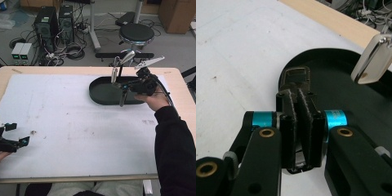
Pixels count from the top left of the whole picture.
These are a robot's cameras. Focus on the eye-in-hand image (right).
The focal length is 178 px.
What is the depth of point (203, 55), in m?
0.371
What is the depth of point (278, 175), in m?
0.051
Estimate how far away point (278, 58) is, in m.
0.343
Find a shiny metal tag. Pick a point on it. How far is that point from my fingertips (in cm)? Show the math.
Where the fingertips would meet: pixel (289, 108), depth ≈ 11.2 cm
Shiny metal tag: pixel (376, 59), depth ≈ 20.0 cm
Forward = object depth - fingertip depth = 20.0 - 11.2 = 8.8 cm
Right of the fingertips ≈ 10.5 cm
Down from the fingertips ≈ -5.0 cm
Straight-line distance = sqrt(forward^2 + right^2 + down^2) = sqrt(8.8^2 + 10.5^2 + (-5.0)^2) = 14.6 cm
